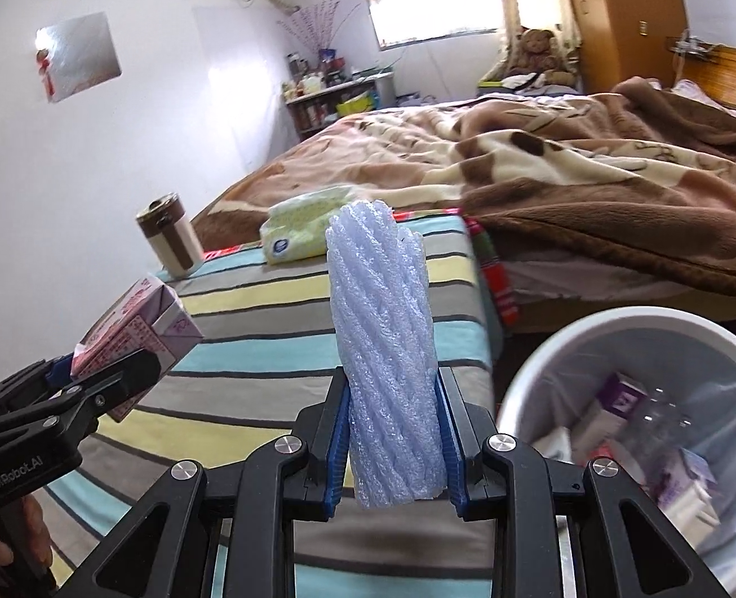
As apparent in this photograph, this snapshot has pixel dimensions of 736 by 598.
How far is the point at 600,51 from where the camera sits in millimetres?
1278

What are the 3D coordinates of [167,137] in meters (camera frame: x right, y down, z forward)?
(-0.969, -0.760, 1.325)

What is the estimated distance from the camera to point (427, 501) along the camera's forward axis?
175mm

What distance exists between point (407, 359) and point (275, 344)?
0.817 feet

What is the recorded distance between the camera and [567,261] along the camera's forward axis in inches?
17.22

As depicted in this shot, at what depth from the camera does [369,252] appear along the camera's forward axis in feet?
0.398

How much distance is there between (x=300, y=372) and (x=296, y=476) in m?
0.224

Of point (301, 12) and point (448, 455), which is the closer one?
point (448, 455)

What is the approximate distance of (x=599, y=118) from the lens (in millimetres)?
711

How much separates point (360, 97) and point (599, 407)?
7.687ft

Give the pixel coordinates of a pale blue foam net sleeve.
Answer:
(383,348)

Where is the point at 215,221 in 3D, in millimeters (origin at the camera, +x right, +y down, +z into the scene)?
(-360, -180, 748)

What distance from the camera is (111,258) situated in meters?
1.120

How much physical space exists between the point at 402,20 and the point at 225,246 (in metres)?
2.375

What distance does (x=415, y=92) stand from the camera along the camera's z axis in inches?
90.15

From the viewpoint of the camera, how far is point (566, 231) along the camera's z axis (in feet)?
1.390

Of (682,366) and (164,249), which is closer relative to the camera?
(682,366)

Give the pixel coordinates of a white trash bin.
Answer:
[735,353]

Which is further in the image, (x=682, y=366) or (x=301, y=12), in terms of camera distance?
(x=301, y=12)
